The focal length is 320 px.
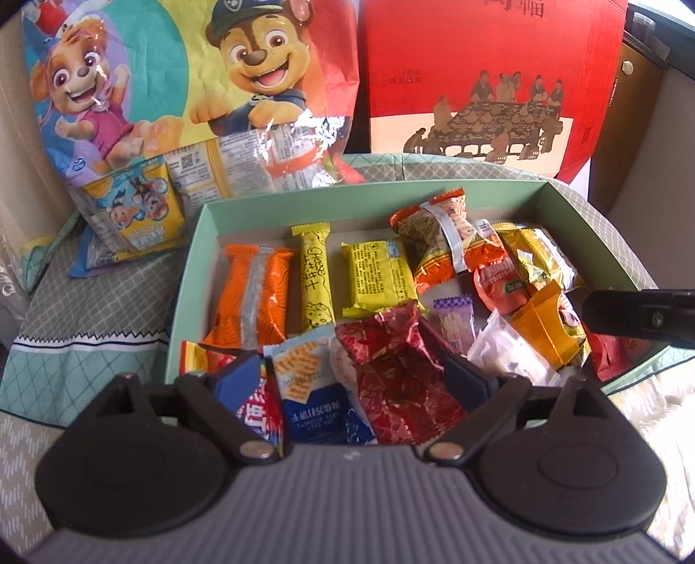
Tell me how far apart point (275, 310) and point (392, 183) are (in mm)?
162

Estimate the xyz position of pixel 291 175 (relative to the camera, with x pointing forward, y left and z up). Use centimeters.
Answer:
(30.5, 5.8, 10.2)

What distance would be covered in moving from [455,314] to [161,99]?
331 mm

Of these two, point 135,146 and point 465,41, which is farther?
point 465,41

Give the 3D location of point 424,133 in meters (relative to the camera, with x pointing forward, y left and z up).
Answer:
(0.391, -0.098, 0.193)

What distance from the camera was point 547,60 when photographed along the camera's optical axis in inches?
12.50

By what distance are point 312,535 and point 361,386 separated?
14.1 cm

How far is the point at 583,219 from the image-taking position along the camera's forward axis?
0.903 ft

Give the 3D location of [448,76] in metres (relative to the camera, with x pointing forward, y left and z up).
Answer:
(0.332, -0.123, 0.253)

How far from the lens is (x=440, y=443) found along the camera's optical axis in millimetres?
62

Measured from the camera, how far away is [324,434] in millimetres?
186

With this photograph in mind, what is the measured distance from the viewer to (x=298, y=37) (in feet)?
0.820

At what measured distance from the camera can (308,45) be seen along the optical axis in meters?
0.257

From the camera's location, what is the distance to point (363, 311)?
0.808 ft

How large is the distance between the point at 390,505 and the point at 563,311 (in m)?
0.251

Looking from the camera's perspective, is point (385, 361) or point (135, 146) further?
point (135, 146)

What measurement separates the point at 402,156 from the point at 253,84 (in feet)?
0.716

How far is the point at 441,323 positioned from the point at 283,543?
23.0 centimetres

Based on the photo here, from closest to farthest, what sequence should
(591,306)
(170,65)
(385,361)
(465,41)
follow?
1. (591,306)
2. (385,361)
3. (170,65)
4. (465,41)

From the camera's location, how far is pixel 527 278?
0.828 ft

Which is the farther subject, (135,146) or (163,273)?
(163,273)

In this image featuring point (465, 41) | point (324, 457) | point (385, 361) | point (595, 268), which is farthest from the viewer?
point (465, 41)

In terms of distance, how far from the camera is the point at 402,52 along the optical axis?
301mm
